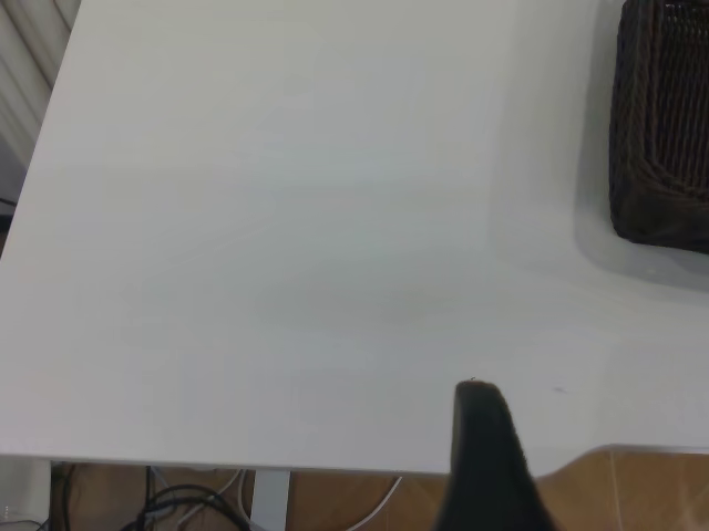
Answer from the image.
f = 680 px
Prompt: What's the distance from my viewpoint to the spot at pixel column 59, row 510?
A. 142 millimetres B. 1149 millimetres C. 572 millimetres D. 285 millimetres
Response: B

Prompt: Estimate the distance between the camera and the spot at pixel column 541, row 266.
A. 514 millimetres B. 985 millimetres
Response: A

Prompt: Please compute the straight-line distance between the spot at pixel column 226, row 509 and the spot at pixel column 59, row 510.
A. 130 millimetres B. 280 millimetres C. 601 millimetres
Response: B

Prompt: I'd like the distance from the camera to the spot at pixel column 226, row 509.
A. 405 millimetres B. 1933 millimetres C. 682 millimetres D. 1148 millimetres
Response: D

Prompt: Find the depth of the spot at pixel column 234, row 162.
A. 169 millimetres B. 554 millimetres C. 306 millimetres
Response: B

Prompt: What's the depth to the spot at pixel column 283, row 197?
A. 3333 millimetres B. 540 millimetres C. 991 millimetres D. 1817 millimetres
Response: B

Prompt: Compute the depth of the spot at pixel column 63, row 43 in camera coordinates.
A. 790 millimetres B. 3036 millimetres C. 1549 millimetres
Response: A

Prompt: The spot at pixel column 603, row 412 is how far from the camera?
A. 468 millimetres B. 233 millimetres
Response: A

